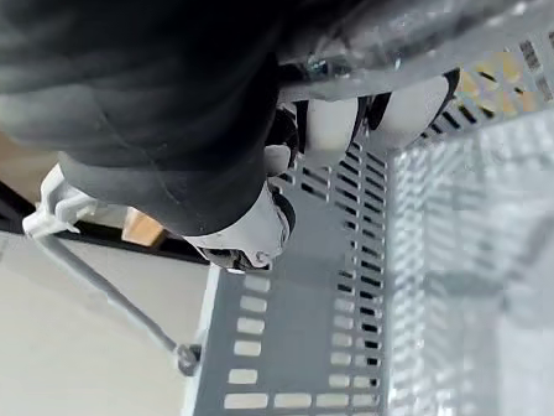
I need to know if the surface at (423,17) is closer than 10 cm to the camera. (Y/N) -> Y
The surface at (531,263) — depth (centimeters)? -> ~27.8 cm
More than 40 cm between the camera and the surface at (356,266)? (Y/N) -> N
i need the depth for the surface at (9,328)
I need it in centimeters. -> ~76.9 cm
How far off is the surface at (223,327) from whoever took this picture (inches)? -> ~7.7 in
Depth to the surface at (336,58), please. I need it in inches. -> ~2.5 in
